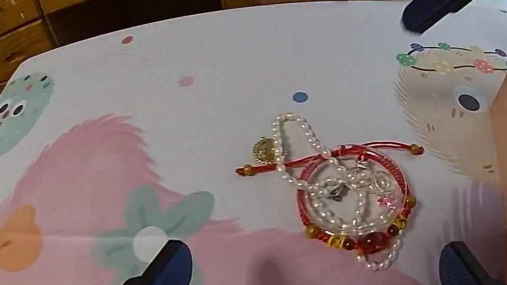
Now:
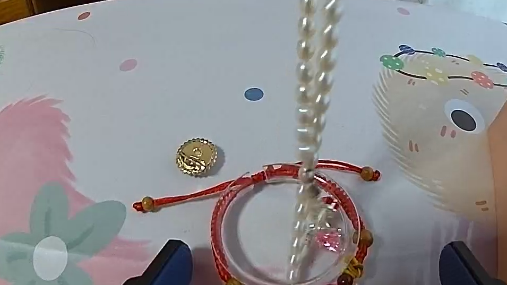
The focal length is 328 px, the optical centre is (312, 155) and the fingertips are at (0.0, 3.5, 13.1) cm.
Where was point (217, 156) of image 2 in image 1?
[284, 149]
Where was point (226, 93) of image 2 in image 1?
[277, 98]
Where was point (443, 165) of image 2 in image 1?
[455, 140]
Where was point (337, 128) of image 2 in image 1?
[371, 118]
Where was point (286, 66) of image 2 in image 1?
[322, 71]
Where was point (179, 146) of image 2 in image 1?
[253, 145]
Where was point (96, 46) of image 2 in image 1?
[149, 67]
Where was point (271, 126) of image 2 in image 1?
[319, 122]
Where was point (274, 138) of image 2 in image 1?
[323, 131]
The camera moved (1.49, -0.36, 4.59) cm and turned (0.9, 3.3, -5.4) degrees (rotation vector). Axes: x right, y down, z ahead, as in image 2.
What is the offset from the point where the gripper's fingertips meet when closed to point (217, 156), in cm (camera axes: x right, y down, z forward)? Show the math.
In image 1: (284, 149)
Lens distortion: small
Corrected for the turn = (284, 149) rotated by (-0.9, -3.3, 5.4) degrees = (265, 151)
Parallax in x = 265 − 217 = 48 px
Pixels from centre = 265 − 312 = -47 px
Depth = (focal length × move right − pixels from centre × move ahead) / parallax = (328 × 1.49 − (-47) × 4.59) / 48 = (488.72 − (-215.73)) / 48 = 704.45 / 48 = 14.7 cm
Right of the camera = (x − centre x) × depth / focal length = (217 − 312) × 14.7 / 328 = -4.3 cm
Down from the camera = (y − centre y) × depth / focal length = (156 − 155) × 14.7 / 328 = 0.0 cm
From the fingertips = (right, down, depth) − fingertips = (-4.3, 0.0, 14.7) − (0.0, 3.5, 13.1) = (-4.3, -3.5, 1.6) cm
Is that point where the fingertips would close? no
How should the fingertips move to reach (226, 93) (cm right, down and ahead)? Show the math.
In image 1: (277, 98)
Lens distortion: too large to triangulate
Estimated depth ≈ 17.7 cm
Right of the camera ≈ -4.8 cm
Down from the camera ≈ -3.5 cm
From the fingertips = (right, down, depth) − fingertips = (-4.8, -3.5, 17.7) − (0.0, 3.5, 13.1) = (-4.8, -7.0, 4.6) cm
Is that point where the fingertips would close? no
